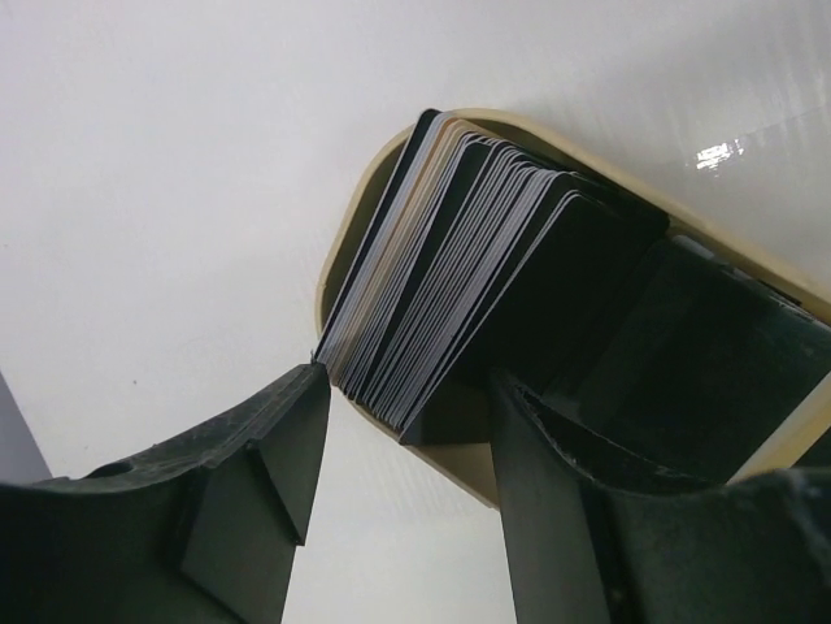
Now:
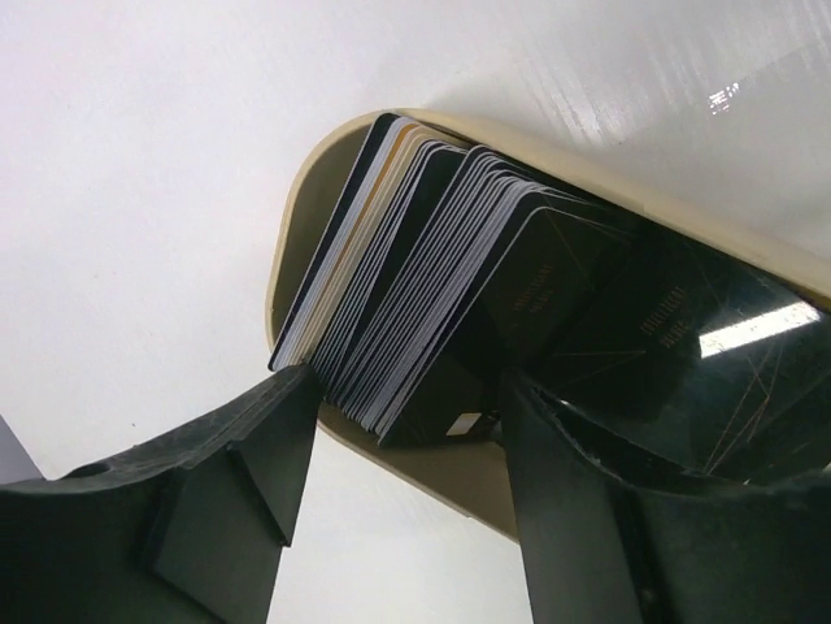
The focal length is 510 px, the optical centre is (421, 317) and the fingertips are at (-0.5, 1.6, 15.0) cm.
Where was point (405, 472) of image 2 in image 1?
[436, 461]
